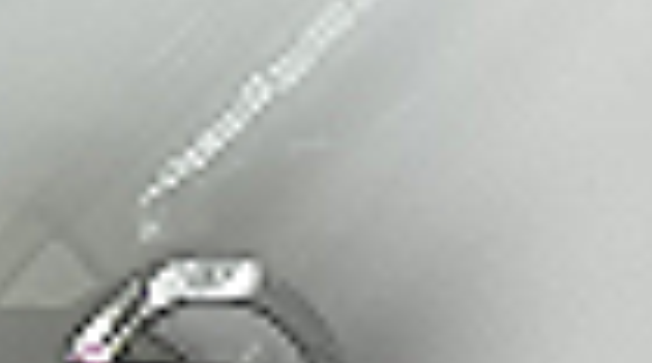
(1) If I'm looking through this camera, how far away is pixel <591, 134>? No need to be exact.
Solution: 227 mm
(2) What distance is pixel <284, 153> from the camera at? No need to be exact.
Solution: 192 mm
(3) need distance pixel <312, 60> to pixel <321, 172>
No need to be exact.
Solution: 27 mm
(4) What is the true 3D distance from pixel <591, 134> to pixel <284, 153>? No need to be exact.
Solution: 85 mm
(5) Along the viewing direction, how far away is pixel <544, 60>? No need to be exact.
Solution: 227 mm
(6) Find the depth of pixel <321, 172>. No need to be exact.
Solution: 195 mm
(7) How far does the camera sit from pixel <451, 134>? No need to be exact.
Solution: 210 mm
